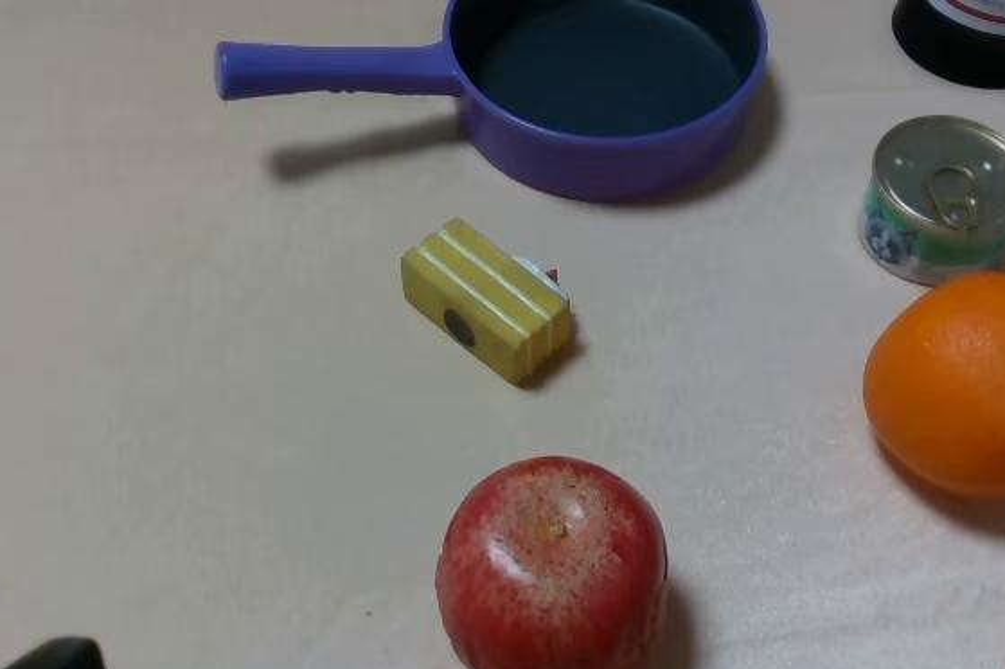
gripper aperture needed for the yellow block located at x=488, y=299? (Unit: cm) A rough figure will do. 4 cm
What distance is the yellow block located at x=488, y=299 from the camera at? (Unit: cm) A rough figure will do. 42 cm
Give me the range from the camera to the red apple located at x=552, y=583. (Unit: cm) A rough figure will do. 31 cm
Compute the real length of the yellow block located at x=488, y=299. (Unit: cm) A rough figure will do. 7 cm
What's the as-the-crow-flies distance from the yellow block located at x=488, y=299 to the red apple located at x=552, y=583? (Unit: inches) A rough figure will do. 6 in
